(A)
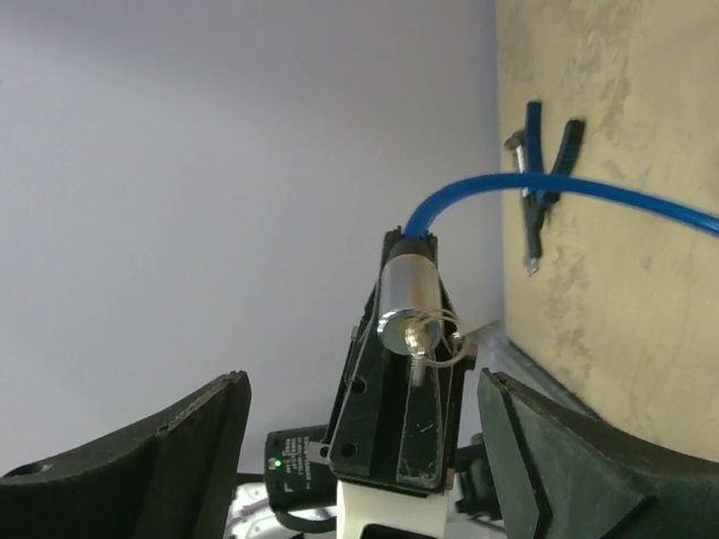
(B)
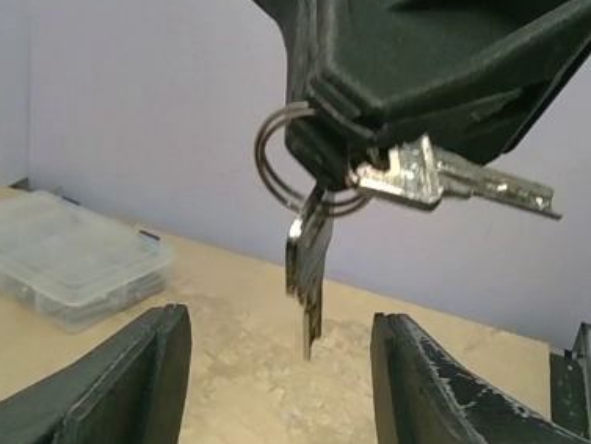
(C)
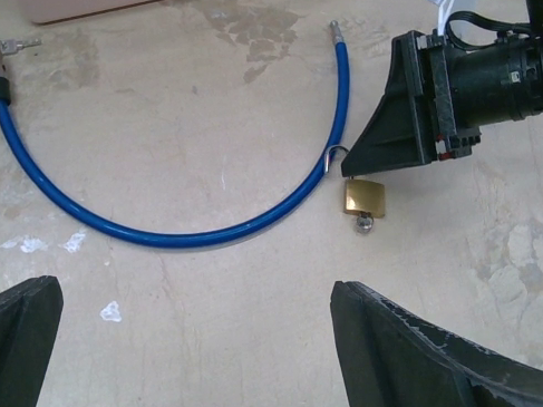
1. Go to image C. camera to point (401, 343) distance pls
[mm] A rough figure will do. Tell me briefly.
Its depth is about 97 millimetres.
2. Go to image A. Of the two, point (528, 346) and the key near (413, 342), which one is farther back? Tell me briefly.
The farther one is point (528, 346).
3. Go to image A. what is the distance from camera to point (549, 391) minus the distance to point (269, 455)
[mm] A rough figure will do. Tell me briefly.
Around 284 millimetres deeper.
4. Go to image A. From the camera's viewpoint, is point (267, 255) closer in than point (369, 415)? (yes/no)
No
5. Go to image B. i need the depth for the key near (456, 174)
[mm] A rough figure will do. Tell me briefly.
Depth: 109 millimetres.
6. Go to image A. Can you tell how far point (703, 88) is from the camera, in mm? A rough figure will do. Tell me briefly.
335 millimetres or so.
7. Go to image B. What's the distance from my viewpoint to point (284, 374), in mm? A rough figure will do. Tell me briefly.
Around 592 millimetres.
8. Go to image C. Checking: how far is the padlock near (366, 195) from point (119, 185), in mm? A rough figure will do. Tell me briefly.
Close to 226 millimetres.
